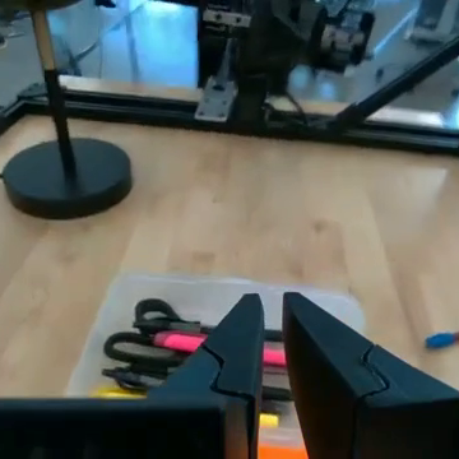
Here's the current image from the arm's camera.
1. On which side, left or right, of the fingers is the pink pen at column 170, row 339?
left
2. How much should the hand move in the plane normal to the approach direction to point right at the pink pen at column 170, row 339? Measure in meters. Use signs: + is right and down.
(-0.059, 0.135)
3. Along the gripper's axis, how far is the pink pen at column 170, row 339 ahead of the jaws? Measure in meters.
0.182
